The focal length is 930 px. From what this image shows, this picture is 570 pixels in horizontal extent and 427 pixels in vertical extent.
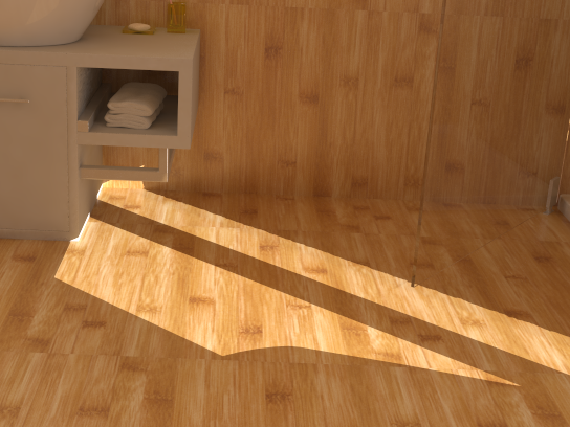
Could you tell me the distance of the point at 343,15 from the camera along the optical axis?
10.0ft

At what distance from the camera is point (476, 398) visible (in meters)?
2.09

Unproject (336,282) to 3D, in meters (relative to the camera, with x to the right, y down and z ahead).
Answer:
(0.14, 0.19, 2.61)

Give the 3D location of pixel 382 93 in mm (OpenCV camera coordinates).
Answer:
(331, -407, 3152)

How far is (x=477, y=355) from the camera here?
2269 millimetres

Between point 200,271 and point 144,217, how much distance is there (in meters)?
0.45

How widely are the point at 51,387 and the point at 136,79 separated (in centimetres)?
137

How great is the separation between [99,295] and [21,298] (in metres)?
0.20

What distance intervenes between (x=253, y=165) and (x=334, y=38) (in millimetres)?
521

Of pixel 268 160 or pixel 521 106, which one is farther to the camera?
pixel 268 160

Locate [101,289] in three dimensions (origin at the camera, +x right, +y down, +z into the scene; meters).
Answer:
(-0.49, 0.20, 2.47)

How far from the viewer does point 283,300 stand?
97.5 inches

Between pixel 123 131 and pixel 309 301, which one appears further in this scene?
pixel 123 131

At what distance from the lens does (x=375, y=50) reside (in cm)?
310

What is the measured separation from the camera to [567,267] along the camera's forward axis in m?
2.81

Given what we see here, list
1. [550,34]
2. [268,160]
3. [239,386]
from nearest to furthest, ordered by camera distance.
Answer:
[239,386], [550,34], [268,160]

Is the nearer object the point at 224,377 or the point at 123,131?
the point at 224,377

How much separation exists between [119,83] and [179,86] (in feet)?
1.83

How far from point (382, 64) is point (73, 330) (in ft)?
4.73

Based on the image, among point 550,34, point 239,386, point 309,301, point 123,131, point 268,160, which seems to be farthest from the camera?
point 268,160

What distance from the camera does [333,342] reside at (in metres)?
2.28

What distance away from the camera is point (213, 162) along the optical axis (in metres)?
3.21

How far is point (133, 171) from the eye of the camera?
2.72 m
